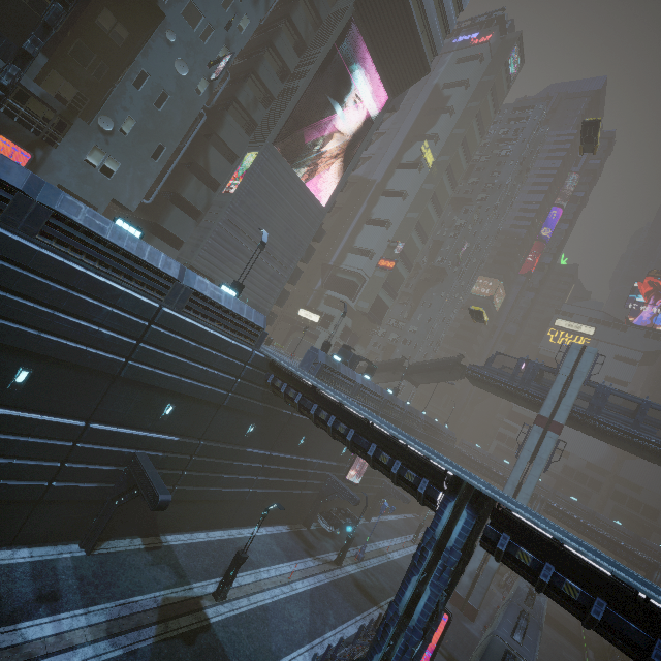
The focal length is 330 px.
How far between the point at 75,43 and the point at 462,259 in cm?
6421

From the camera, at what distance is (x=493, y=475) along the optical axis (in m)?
54.4

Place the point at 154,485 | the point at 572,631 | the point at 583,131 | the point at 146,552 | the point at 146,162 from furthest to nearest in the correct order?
the point at 572,631, the point at 583,131, the point at 146,162, the point at 146,552, the point at 154,485

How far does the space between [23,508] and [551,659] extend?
46624mm

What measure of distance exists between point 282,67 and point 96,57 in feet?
48.3

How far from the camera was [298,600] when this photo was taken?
66.2ft

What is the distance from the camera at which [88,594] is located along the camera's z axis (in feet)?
45.7

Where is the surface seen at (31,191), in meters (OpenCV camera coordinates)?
(-10.47, -4.87, 11.58)

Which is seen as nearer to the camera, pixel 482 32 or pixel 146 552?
pixel 146 552

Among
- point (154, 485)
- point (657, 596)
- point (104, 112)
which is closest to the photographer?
point (657, 596)

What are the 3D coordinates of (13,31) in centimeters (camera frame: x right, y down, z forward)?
(-1779, -1681, 1858)

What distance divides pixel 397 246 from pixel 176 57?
40456 mm

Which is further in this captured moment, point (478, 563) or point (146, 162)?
point (478, 563)

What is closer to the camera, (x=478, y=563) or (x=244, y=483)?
(x=244, y=483)

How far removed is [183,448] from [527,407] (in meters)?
35.6

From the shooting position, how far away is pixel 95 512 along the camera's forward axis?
16188 mm

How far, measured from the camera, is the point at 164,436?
17.3 m

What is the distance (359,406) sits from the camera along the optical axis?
782 inches

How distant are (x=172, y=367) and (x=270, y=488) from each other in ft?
43.9

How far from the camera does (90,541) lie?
15.8 metres

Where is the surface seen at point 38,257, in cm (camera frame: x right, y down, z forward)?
(-1028, -257, 1165)

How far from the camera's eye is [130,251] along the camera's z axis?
46.1 feet

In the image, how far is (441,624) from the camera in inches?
1025
